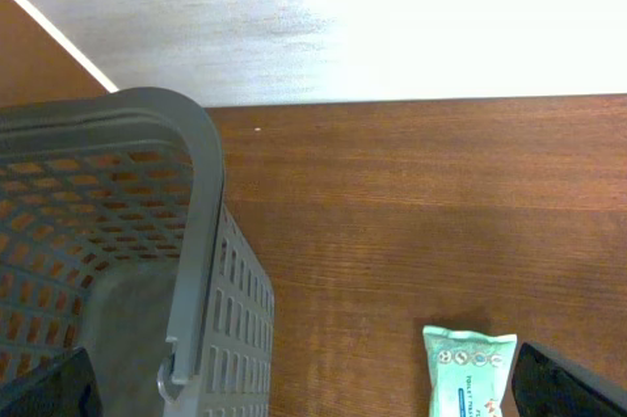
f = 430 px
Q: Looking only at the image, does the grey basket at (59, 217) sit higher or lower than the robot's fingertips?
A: higher
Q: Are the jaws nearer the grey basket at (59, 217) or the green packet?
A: the green packet
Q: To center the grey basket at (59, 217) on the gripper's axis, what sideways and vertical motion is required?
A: left by 0.244 m, down by 0.110 m
